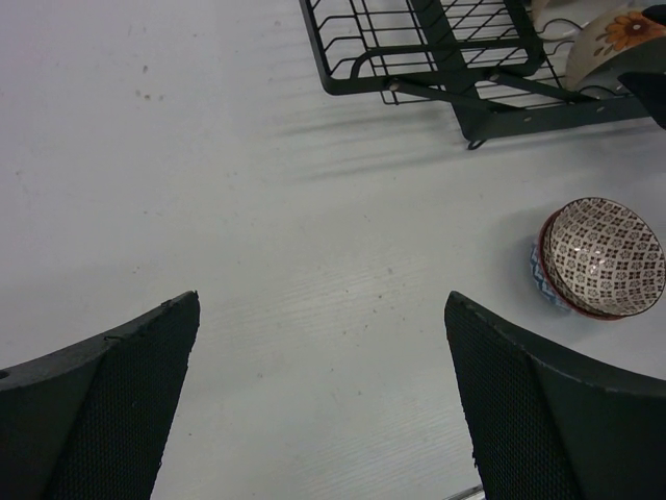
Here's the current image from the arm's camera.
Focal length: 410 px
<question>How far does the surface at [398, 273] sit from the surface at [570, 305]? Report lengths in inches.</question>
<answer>The distance of the surface at [570, 305] from the surface at [398, 273] is about 6 in.</answer>
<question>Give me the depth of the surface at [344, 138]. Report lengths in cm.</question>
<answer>The distance from the camera to the surface at [344, 138] is 45 cm.</answer>
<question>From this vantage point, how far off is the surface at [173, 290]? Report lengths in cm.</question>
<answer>The surface at [173, 290] sits 37 cm from the camera.</answer>
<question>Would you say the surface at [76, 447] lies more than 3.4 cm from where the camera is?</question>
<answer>Yes.</answer>
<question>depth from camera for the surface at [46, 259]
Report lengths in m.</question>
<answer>Measured from the camera, the surface at [46, 259] is 0.37 m away.</answer>
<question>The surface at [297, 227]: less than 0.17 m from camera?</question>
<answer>No.</answer>
